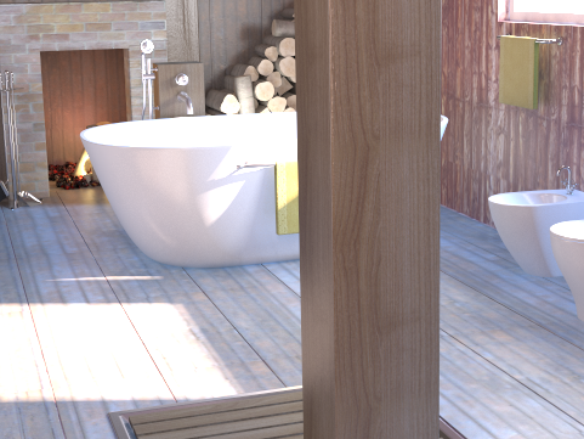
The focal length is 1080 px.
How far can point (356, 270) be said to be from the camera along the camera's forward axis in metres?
2.38

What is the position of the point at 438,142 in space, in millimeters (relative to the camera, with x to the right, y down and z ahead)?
(326, -170, 2378)

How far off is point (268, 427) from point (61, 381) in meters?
0.89

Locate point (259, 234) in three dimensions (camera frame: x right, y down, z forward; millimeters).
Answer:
(-161, 71, 5313)

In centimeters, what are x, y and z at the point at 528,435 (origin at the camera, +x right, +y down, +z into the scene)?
(73, 67, 334)

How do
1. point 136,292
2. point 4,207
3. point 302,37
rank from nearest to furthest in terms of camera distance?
1. point 302,37
2. point 136,292
3. point 4,207

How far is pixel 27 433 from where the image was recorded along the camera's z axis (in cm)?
346

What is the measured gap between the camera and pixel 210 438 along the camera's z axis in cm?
336

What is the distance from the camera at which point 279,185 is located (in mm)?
5153

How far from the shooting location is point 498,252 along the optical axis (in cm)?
559

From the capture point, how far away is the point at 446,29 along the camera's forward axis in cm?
658

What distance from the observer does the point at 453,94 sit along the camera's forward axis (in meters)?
6.55

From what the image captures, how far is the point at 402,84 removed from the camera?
2324mm

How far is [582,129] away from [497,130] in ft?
2.91

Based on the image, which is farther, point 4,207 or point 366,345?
point 4,207

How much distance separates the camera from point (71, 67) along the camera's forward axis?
28.2 feet

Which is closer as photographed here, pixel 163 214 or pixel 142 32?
pixel 163 214

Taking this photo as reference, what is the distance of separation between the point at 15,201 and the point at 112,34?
50.9 inches

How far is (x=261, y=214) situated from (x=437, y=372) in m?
2.84

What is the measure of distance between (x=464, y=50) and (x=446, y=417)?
11.0ft

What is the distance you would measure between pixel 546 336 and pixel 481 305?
0.47 m

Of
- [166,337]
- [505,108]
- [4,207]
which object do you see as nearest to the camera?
[166,337]
